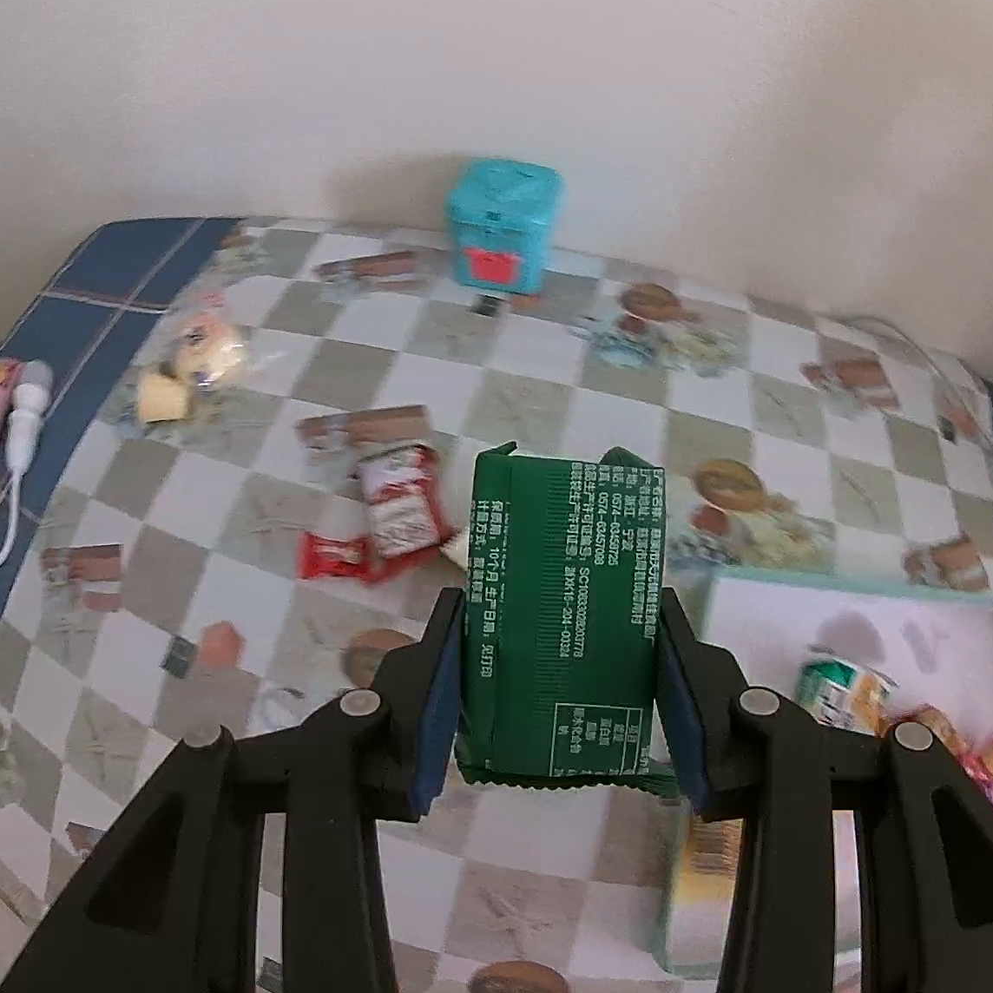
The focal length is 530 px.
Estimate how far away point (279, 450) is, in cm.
32.7
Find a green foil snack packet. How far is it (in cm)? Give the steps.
Location: (566, 625)
Edges: (466, 612), (657, 622)
Apparent size = √((657 − 466)² + (622 − 612)²) = 191 px
Physical size ≈ 3.9 cm
Depth = focal length × physical size ÷ apparent size = 530 × 3.9 ÷ 191 = 10.8 cm
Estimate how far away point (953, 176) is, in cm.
29.4
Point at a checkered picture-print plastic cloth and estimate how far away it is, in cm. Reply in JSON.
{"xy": [520, 409], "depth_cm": 36.1}
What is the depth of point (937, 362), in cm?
42.8
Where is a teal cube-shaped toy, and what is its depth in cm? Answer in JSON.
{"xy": [501, 234], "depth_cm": 35.8}
